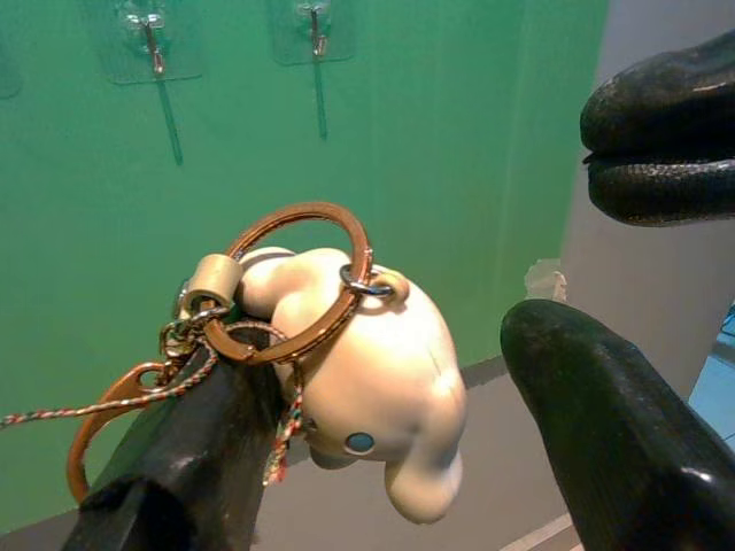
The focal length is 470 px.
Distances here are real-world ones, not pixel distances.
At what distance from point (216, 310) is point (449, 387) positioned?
4.3cm

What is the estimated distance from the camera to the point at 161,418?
0.063 m

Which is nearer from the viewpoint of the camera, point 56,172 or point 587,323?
point 587,323

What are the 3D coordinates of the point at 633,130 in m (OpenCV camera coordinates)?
(0.048, -0.027, 0.085)

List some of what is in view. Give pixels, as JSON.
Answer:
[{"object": "thin braided cord", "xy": [101, 406]}]

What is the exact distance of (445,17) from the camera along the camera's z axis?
0.981 ft

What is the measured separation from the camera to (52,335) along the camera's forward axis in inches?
11.31

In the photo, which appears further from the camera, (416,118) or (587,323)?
(416,118)

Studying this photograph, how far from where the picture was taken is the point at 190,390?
68 mm

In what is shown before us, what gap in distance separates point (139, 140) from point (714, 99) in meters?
0.266

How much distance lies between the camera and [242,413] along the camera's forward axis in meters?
0.071

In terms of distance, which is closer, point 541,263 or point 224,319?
point 224,319

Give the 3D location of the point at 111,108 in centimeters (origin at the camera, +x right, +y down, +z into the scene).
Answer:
(-13.9, -8.9, 24.9)

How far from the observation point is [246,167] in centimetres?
28.9

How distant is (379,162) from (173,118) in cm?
13.3

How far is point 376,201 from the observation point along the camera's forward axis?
336mm

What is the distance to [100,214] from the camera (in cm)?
26.9

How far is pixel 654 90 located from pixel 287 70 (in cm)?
23.3
